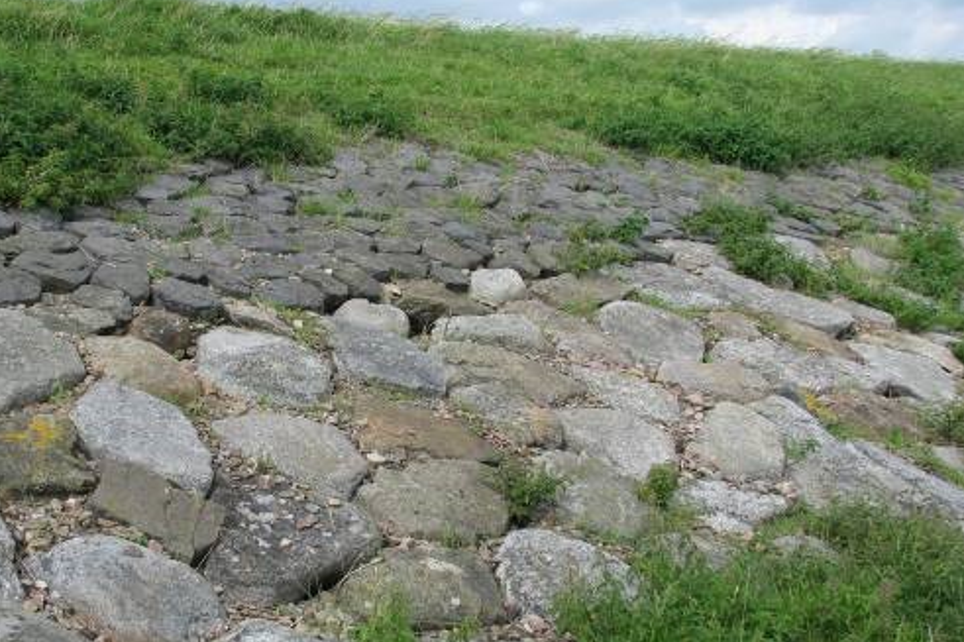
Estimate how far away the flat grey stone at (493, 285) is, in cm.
601.6
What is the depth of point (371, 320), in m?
5.367
